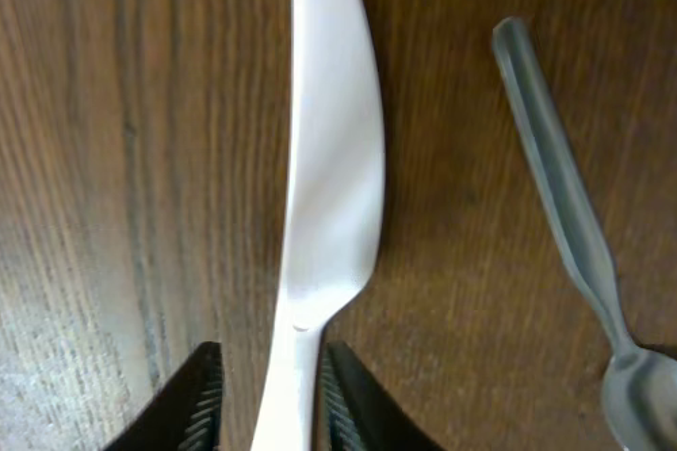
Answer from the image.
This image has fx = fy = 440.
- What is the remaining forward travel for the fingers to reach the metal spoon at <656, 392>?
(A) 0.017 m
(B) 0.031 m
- (A)
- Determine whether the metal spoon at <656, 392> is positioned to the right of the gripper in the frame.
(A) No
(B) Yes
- (B)
